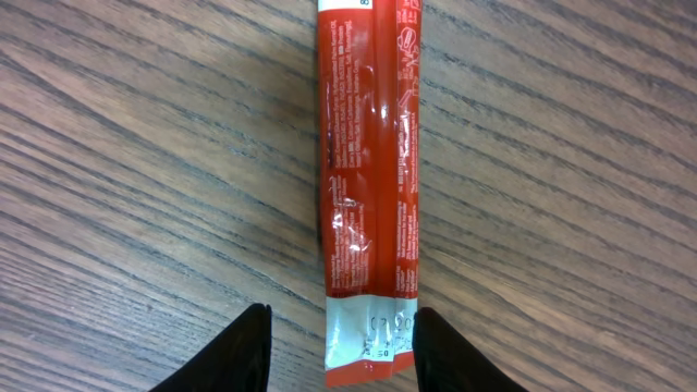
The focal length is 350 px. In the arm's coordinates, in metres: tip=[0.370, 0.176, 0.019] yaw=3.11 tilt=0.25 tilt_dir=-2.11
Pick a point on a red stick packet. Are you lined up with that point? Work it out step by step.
Red stick packet: pixel (368, 27)
Going straight down, the gripper lands at: (339, 298)
Error right in the picture ≈ 0.009 m
Error up in the picture ≈ 0.078 m
Picture right, in the arm's axes = (cos(yaw), sin(yaw)) = (cos(3.11), sin(3.11)) = (-1.000, 0.032)
Picture up, in the arm's axes = (-sin(yaw), cos(yaw)) = (-0.032, -1.000)
Move = error right × picture right + error up × picture up = 0.009 × (-1.000, 0.032) + 0.078 × (-0.032, -1.000) = (-0.011, -0.078) m
Goal = tip + move = (0.370, 0.176) + (-0.011, -0.078) = (0.359, 0.098) m
Distance to move = √((-0.011)² + (-0.078)²) = 0.079 m
Lined up (within 0.02 m)? 0.079 ≥ 0.02, so no
